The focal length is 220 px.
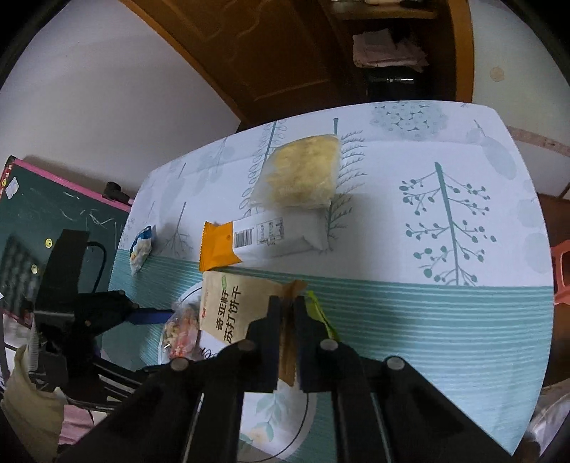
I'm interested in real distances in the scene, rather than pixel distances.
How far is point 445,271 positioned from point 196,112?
135.4 cm

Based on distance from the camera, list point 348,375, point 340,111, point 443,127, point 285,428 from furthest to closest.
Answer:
point 340,111
point 443,127
point 285,428
point 348,375

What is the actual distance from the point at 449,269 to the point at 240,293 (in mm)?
147

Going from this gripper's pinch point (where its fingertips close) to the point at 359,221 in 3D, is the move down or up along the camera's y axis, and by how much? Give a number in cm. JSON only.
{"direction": "up", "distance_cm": 5.5}

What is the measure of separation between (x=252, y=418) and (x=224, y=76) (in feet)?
4.95

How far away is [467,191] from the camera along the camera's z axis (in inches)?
4.93

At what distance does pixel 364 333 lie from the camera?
133mm

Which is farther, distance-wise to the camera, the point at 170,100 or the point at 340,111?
the point at 170,100

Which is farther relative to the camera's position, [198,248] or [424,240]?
[198,248]

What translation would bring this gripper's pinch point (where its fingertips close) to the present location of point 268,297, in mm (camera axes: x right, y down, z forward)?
(-12, -4, 2)

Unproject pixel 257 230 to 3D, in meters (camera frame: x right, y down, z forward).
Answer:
(-0.024, -0.012, 0.178)

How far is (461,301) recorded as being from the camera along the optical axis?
10.8 cm

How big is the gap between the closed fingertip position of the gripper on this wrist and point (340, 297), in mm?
43

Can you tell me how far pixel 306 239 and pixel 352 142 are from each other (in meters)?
0.11

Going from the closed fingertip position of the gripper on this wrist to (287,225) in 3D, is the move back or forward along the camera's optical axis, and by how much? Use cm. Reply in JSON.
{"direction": "forward", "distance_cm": 3.7}

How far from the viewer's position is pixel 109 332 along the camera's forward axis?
299 millimetres

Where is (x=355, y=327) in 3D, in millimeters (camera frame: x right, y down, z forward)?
(48, 56, 137)

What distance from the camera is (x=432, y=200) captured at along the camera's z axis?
5.45 inches

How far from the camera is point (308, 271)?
0.548 ft

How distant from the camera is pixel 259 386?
0.07 metres

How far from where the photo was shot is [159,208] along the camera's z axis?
320 mm

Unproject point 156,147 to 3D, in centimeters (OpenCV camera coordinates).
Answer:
(-63.2, -48.0, 85.6)

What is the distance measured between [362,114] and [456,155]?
4.34 inches

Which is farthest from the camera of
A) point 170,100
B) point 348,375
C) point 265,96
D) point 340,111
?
point 265,96

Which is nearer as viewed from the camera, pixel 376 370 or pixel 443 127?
pixel 376 370

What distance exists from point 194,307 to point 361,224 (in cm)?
17.9

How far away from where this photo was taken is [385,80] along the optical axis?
1.821 ft
